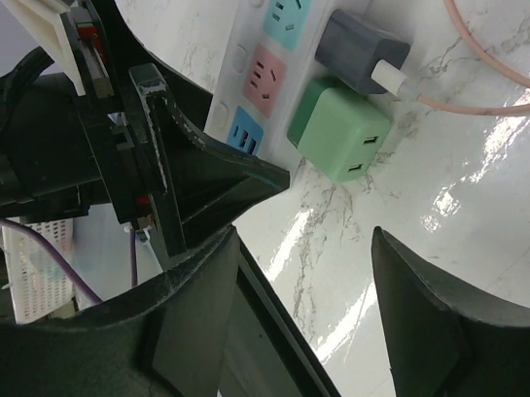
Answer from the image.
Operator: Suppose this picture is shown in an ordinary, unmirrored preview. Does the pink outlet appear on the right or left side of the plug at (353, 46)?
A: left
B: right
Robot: A
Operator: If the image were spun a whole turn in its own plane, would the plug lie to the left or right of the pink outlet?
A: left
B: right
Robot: B
